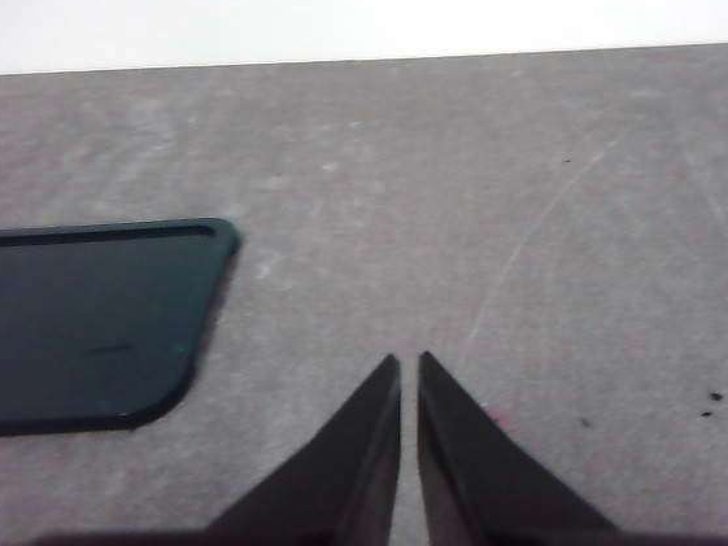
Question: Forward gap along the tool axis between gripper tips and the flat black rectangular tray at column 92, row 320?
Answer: Approximately 17.0 cm.

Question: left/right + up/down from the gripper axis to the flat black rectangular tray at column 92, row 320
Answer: Shift 16.7 cm to the left and 8.4 cm down.

